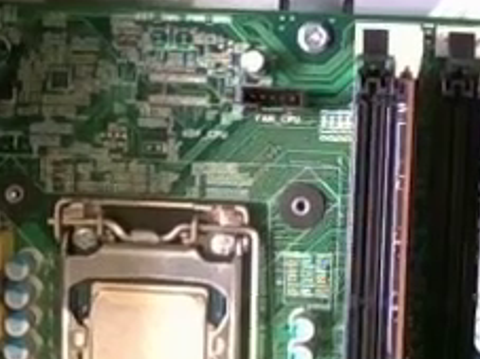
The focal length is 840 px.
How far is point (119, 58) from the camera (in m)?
0.215
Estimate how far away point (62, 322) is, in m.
0.215
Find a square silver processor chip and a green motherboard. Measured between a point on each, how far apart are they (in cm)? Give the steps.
Square silver processor chip: pixel (149, 328), depth ≈ 21.4 cm
Green motherboard: pixel (53, 237), depth ≈ 21.7 cm
Gap across the image ≈ 3.4 cm
Depth gap = 21.7 - 21.4 = 0.3 cm
Straight-line distance = sqrt(gap across the image^2 + depth gap^2) = sqrt(3.4^2 + 0.3^2) = 3.4 cm
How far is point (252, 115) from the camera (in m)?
0.215
